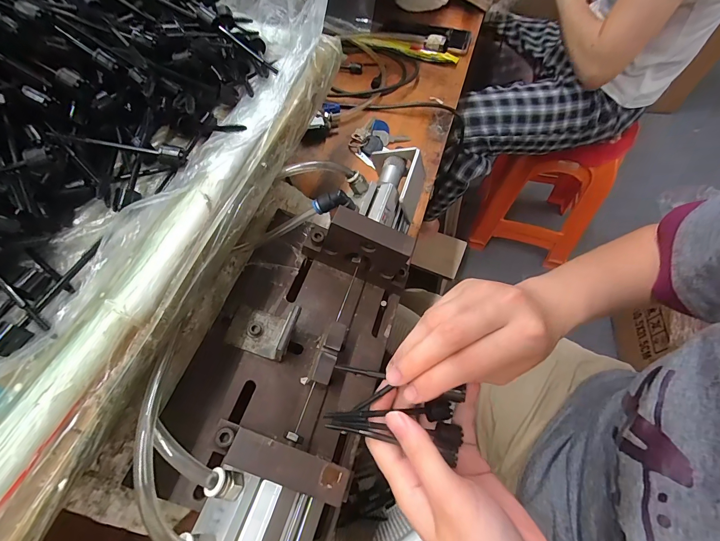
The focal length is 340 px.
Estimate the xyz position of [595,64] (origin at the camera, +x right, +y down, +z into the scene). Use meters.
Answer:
(0.427, -0.371, 0.609)

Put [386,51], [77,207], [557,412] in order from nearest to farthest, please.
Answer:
[77,207] < [557,412] < [386,51]

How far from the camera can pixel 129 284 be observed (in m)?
0.19

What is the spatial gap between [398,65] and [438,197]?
30.9cm

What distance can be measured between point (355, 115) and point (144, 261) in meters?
0.41

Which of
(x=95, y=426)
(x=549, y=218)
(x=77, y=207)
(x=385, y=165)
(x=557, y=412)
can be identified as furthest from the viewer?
(x=549, y=218)

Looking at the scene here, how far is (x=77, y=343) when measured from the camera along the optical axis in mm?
174

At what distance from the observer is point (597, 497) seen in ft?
0.90

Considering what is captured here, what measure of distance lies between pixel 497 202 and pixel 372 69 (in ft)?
2.14

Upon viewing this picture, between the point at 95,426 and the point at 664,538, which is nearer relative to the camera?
the point at 95,426

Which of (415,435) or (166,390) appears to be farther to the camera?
(166,390)

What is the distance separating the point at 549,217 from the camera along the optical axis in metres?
1.43

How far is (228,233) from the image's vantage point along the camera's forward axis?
0.24 meters

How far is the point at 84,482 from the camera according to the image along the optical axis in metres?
0.23

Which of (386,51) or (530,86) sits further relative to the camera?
(530,86)

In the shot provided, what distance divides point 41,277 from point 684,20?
0.96 metres

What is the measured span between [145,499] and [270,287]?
0.554 feet

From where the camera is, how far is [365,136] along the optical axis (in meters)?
0.48

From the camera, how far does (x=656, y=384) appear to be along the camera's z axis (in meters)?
0.23

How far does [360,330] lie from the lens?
1.017 feet

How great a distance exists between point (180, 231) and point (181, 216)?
1.1cm

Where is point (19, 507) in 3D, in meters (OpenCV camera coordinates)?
(-0.151, 0.105, 0.149)

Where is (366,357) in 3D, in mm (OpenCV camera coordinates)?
(6, 78, 304)
